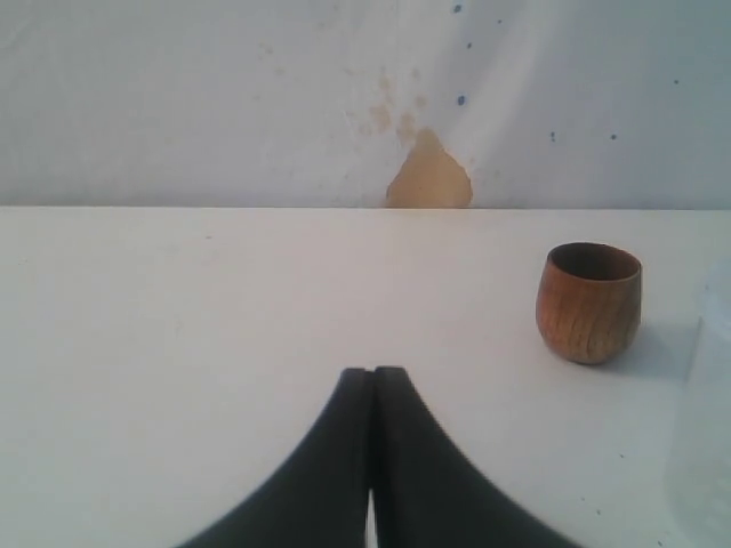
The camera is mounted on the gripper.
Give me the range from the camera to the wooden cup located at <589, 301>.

348 millimeters.

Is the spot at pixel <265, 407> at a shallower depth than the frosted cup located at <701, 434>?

No.

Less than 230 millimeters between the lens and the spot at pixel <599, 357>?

No.

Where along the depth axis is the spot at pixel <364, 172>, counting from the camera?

662 millimeters.

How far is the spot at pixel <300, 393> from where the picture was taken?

362 millimeters.

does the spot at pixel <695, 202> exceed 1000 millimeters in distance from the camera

No.

